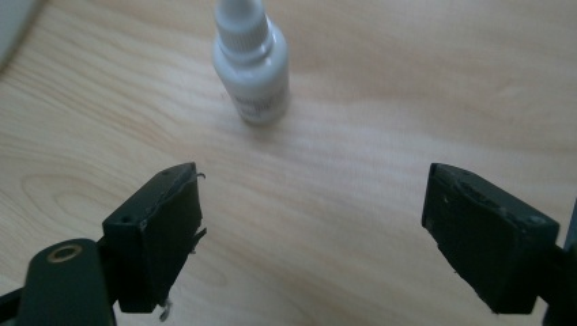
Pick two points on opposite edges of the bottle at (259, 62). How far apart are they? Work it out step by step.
True size ≈ 2.9 cm
Edges: (214, 62), (287, 62)
Apparent size = 287 − 214 = 73 px
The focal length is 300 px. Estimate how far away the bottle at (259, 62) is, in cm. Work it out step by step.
Distance = focal length × true size ÷ apparent size = 300 × 2.9 ÷ 73 = 11.9 cm
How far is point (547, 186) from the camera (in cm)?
15.3
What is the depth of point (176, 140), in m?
0.16
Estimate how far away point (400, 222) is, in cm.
15.2
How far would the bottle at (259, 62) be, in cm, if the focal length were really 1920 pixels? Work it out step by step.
Distance = focal length × true size ÷ apparent size = 1920 × 2.9 ÷ 73 = 76.3 cm
